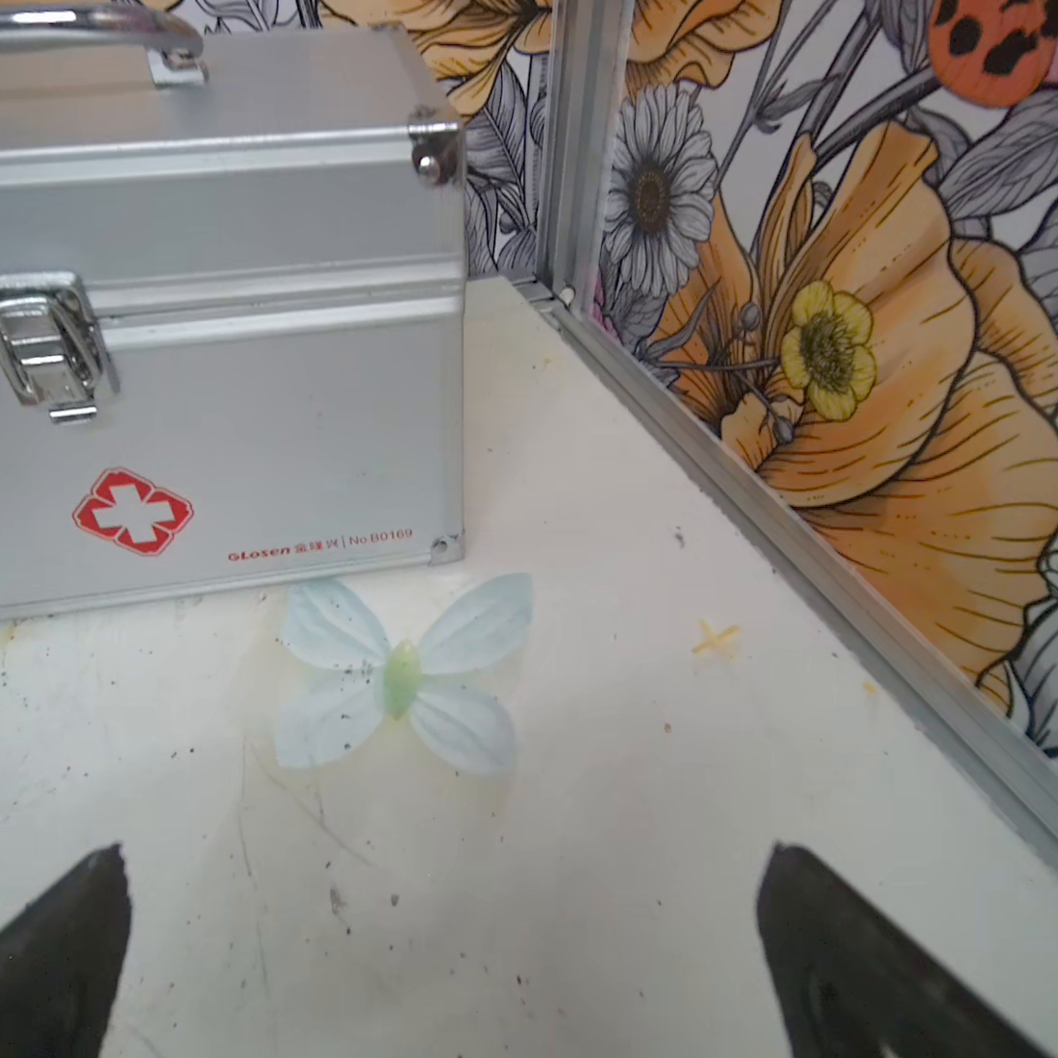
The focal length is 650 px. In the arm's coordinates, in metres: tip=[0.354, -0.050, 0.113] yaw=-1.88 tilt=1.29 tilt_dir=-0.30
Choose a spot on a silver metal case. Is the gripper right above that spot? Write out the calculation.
Silver metal case: pixel (31, 336)
Spot straight below the gripper: (452, 1052)
Error right in the picture ≈ -0.115 m
Error up in the picture ≈ 0.133 m
Picture right, in the arm's axes = (cos(yaw), sin(yaw)) = (cos(-1.88), sin(-1.88)) = (-0.304, -0.953)
Picture up, in the arm's axes = (-sin(yaw), cos(yaw)) = (0.953, -0.304)
Move = error right × picture right + error up × picture up = -0.115 × (-0.304, -0.953) + 0.133 × (0.953, -0.304) = (0.162, 0.069) m
Goal = tip + move = (0.354, -0.050) + (0.162, 0.069) = (0.516, 0.019) m
Distance to move = √(0.162² + 0.069²) = 0.176 m
Lined up (within 0.02 m)? 0.176 ≥ 0.02, so no
